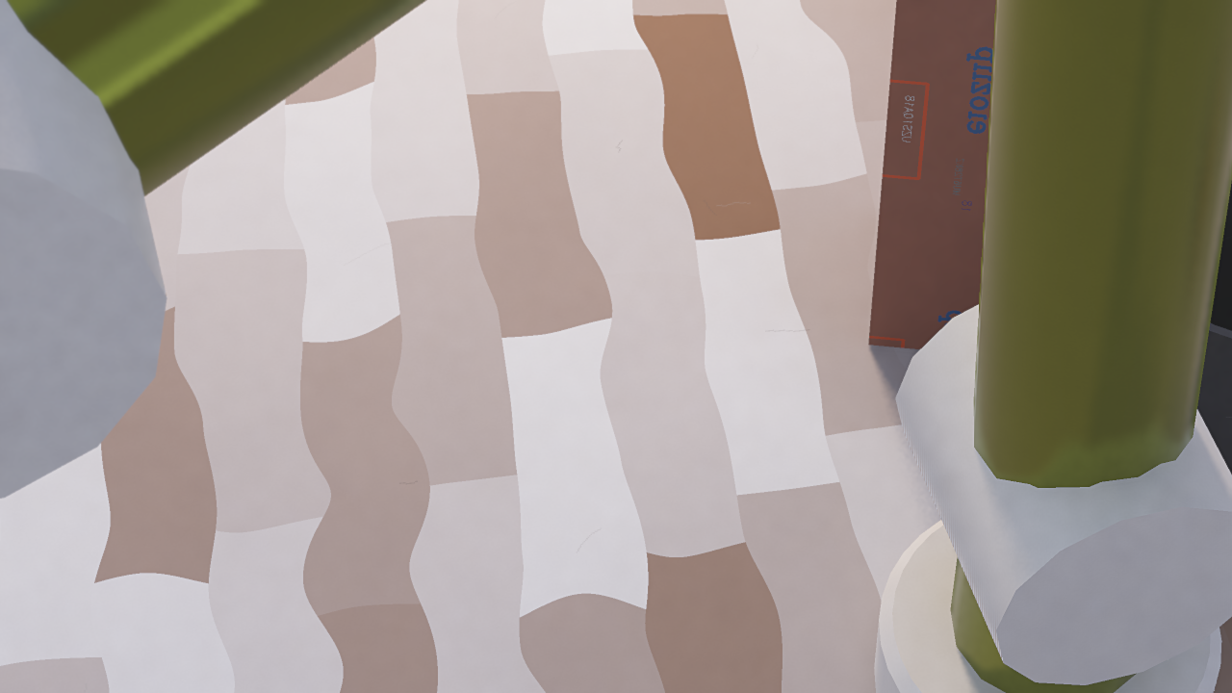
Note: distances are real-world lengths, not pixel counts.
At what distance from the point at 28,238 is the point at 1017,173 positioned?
1.127 ft

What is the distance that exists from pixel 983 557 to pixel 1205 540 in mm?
62

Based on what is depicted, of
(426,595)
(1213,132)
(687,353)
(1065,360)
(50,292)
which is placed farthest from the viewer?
(687,353)

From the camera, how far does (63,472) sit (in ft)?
3.23

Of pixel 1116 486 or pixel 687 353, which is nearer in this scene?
pixel 1116 486

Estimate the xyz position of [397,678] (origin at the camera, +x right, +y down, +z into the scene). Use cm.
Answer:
(-7.1, 10.8, 92.9)

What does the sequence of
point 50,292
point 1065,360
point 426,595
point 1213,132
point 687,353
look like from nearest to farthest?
1. point 50,292
2. point 1213,132
3. point 1065,360
4. point 426,595
5. point 687,353

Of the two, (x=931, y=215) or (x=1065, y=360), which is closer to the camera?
(x=1065, y=360)

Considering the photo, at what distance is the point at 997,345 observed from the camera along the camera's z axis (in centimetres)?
77.2

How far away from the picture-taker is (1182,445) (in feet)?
2.63

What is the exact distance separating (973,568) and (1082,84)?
190 mm

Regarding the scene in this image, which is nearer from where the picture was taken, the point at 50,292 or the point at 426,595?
the point at 50,292

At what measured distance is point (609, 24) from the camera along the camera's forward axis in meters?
1.13

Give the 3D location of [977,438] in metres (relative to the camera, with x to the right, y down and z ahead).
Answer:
(0.103, 0.026, 0.816)

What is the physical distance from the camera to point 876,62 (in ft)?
3.65

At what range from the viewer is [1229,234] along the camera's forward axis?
3.206ft

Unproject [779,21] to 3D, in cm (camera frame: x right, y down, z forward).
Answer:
(6.4, -12.8, 112.8)

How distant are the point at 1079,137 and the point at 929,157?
25.3 centimetres

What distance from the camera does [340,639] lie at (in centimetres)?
93.9

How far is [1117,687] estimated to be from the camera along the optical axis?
880mm

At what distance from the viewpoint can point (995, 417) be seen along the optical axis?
794 millimetres

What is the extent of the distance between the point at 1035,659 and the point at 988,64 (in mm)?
198

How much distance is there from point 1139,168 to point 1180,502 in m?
0.13
